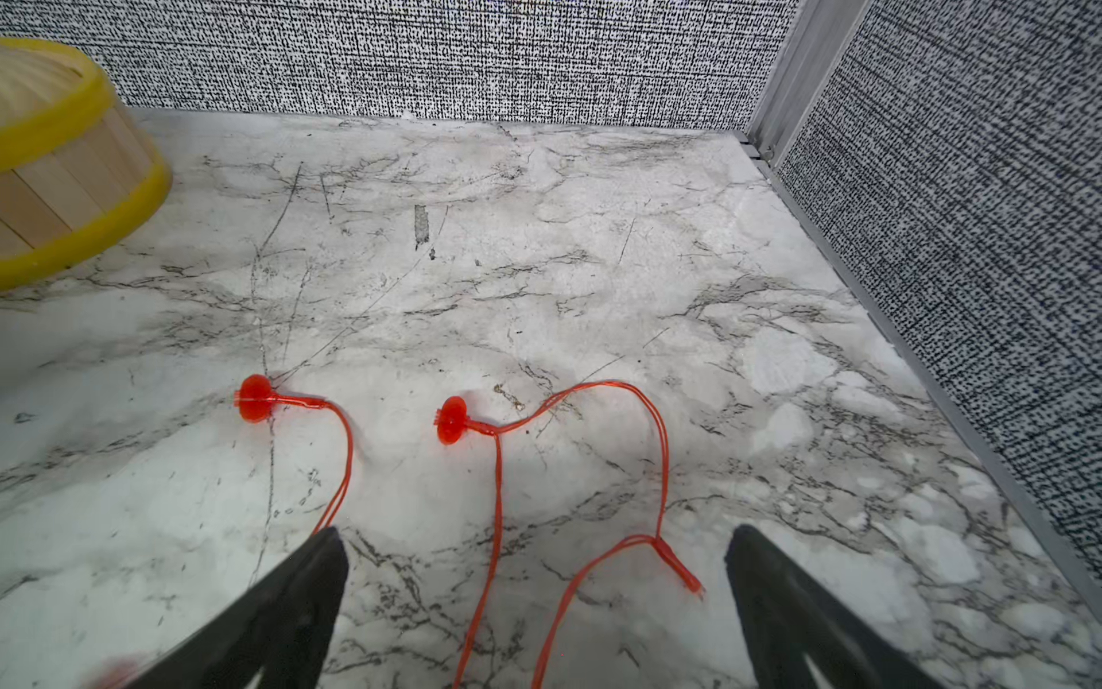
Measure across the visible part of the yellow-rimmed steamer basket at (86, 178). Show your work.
Real size ≈ 12.1 cm
Edges: (85, 55), (85, 259)
Size in the image = 259 − 55 = 204 px
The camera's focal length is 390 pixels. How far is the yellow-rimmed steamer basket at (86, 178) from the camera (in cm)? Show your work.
Depth = focal length × real size / size in the image = 390 × 12.1 / 204 = 23.1 cm
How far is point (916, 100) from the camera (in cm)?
29.3
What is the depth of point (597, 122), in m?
0.394
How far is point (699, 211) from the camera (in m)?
0.307
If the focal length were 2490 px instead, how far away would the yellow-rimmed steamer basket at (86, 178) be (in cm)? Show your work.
Depth = focal length × real size / size in the image = 2490 × 12.1 / 204 = 147.7 cm
